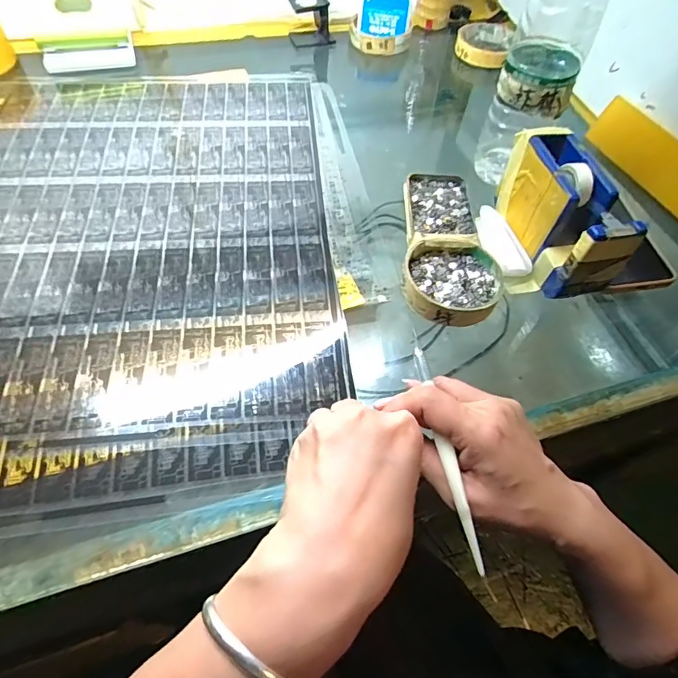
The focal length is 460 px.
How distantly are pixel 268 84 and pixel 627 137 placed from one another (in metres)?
0.445

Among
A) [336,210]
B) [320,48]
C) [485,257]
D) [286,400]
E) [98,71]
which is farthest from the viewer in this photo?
[320,48]

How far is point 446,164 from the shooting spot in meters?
0.954

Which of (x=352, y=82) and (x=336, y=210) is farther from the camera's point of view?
(x=352, y=82)

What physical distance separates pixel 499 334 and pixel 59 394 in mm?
482

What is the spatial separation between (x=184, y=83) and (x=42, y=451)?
0.443 metres

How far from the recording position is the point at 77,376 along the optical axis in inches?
12.90

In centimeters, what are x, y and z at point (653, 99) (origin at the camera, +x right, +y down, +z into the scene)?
(34.2, -26.1, 49.5)

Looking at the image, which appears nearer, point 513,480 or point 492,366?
point 513,480

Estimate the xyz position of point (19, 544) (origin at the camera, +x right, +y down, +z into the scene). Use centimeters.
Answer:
(-18.5, 11.9, 27.4)

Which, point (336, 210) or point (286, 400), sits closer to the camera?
point (286, 400)

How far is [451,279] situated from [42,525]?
333mm

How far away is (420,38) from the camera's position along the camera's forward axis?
0.698m

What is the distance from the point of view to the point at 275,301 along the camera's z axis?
1.223 feet

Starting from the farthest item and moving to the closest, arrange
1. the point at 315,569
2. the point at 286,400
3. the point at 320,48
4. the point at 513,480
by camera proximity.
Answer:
1. the point at 320,48
2. the point at 286,400
3. the point at 513,480
4. the point at 315,569

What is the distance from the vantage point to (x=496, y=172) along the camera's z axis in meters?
0.490

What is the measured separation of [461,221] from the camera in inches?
17.11

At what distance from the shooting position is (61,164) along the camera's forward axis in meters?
0.454

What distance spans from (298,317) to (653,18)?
51.1 cm

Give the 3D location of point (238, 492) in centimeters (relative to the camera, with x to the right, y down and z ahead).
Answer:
(-6.3, 9.7, 29.6)

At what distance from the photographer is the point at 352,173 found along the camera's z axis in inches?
18.68

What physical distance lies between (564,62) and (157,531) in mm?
500

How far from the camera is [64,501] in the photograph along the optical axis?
28.6 cm
